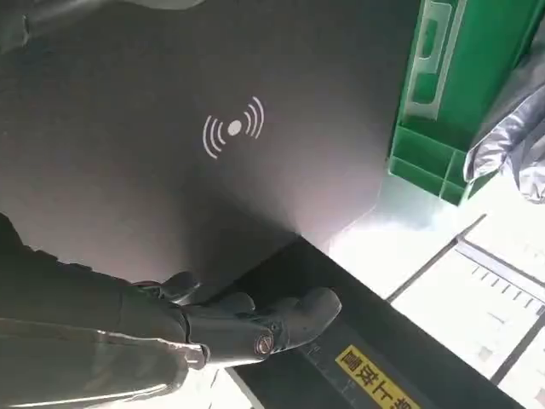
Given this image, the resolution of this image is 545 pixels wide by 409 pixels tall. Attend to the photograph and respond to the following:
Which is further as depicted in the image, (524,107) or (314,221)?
(314,221)

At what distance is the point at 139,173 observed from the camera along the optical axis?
21.4 centimetres

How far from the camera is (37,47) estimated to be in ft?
0.472

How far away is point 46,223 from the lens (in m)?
0.189

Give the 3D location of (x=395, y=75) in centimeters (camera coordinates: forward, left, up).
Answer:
(36.4, -11.7, 12.4)

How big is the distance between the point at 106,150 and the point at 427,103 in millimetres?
336

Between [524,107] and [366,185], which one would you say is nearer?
[524,107]

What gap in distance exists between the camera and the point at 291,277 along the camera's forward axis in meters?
0.348

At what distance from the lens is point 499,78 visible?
1.118 ft

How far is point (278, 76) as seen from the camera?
0.826 ft

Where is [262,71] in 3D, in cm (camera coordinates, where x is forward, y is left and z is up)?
(23.9, 0.7, 8.6)

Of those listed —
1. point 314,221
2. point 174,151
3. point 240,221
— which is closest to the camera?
point 174,151

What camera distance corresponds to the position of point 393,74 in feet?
1.183

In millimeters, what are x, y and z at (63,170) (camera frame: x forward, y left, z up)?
(180, 107, 17)

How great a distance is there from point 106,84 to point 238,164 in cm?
11.8

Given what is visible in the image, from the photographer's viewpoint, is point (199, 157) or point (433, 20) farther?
point (433, 20)

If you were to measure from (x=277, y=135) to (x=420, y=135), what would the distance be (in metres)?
0.200

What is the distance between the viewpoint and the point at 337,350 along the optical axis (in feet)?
0.950

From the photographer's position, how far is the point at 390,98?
1.253 feet

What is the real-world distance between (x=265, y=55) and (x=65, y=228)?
160 mm

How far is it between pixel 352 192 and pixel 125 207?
28.1cm

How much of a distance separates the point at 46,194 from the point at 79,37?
0.080 meters

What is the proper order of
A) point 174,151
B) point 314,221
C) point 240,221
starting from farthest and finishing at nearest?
point 314,221
point 240,221
point 174,151
